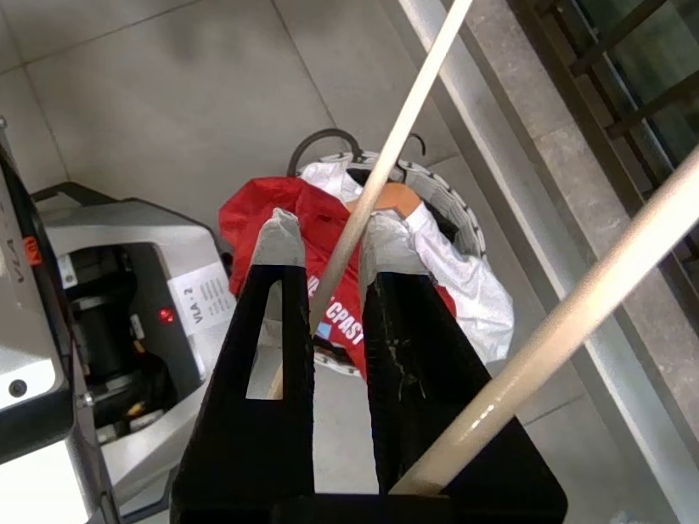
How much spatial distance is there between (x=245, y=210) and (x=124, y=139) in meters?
0.506

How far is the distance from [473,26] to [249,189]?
0.536 meters

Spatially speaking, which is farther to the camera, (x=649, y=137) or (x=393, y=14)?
(x=393, y=14)

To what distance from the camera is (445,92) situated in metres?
1.244

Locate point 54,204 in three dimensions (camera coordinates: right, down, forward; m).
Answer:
(-0.531, -0.104, 0.942)

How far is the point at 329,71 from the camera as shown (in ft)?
4.139

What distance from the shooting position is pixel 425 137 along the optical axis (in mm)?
1279

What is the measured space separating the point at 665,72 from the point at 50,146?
3.868 feet

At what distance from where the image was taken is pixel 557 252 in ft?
3.814

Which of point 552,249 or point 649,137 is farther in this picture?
point 552,249

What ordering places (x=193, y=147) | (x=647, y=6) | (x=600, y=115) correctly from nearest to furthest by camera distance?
1. (x=647, y=6)
2. (x=600, y=115)
3. (x=193, y=147)

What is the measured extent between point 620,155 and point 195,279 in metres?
0.750

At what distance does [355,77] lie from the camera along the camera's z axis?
1266 millimetres

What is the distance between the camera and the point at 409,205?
0.902 meters

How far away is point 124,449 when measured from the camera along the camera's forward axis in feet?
2.740

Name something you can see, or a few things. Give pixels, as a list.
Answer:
- hanger wire [325,134]
- red garment [258,208]

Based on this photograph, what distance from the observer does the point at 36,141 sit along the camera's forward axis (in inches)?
45.67

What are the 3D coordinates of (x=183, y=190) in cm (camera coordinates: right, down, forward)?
(-36.2, -15.7, 117.9)
